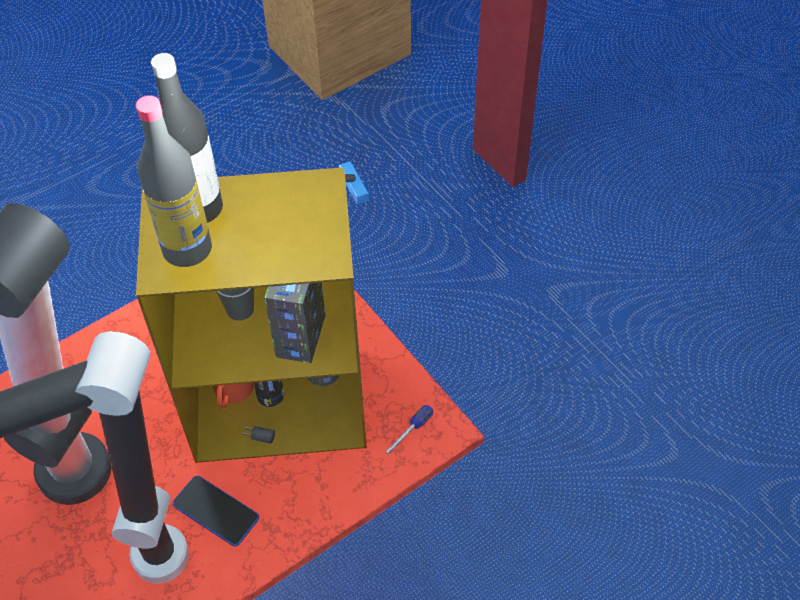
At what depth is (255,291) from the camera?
1.979 metres

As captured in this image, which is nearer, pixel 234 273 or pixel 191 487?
pixel 234 273

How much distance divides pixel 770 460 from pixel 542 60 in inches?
65.32

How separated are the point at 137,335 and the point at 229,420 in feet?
0.935

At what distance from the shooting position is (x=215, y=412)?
7.031 ft

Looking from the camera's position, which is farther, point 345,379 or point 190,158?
point 345,379

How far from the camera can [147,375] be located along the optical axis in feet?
7.215

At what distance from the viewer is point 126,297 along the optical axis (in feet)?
11.136

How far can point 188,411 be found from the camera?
202.4cm

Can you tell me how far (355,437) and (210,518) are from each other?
305 millimetres

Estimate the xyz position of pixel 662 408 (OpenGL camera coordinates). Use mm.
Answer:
(737, -305, -3147)

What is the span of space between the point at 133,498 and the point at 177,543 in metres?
0.274

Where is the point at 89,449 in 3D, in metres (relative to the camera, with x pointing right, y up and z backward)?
(-0.573, -0.276, -2.067)

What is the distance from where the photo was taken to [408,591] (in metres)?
2.849

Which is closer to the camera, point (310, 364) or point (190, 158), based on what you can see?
point (190, 158)

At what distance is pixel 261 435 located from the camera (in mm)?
2088

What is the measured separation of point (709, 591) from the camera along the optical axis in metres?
2.838
